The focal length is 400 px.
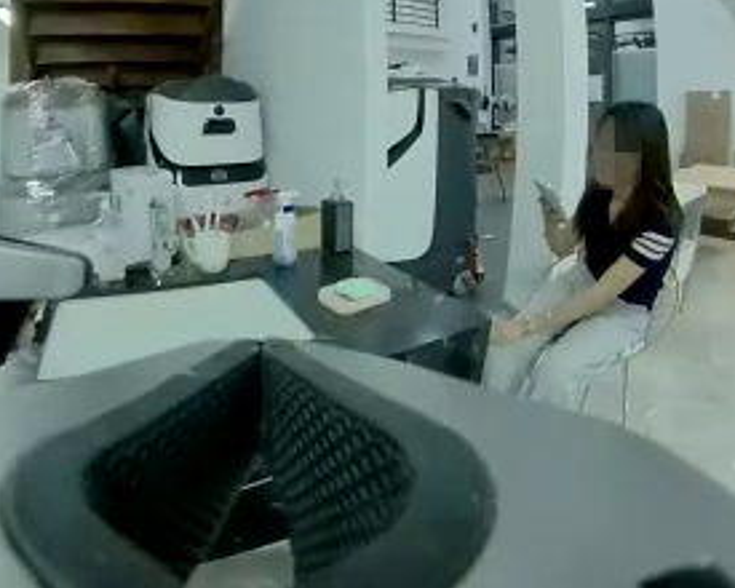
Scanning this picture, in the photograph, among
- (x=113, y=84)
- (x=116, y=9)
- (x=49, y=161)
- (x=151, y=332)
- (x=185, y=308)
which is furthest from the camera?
(x=113, y=84)

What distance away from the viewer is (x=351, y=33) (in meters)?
1.186

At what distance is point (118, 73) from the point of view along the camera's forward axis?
80.06 inches

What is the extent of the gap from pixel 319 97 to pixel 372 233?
0.589 meters

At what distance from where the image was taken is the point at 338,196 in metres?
0.991

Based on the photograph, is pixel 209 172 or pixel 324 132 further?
pixel 209 172

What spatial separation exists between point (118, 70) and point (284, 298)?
238.5 cm

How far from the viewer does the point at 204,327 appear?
2.210ft

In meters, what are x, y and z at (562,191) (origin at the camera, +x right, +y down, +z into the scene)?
(0.835, -0.386, 1.654)

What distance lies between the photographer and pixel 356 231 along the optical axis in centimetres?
144.2

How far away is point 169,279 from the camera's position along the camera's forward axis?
2.667 feet

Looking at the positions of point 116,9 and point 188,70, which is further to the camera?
point 188,70

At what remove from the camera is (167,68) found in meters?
2.240

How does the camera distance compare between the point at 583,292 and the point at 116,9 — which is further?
the point at 116,9

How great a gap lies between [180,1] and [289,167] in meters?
1.297

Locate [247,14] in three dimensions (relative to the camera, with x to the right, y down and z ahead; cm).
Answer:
(-66.3, -160.6, 188.3)

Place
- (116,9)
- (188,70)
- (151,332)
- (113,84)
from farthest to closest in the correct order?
1. (188,70)
2. (113,84)
3. (116,9)
4. (151,332)

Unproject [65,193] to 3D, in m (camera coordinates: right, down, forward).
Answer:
(-1.278, -0.351, 1.382)

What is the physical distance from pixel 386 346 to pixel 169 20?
8.215ft

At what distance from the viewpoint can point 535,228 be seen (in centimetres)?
180.6

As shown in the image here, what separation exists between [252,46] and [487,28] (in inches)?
260.12

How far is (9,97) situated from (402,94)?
5.731ft

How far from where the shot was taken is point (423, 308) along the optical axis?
78.7 centimetres
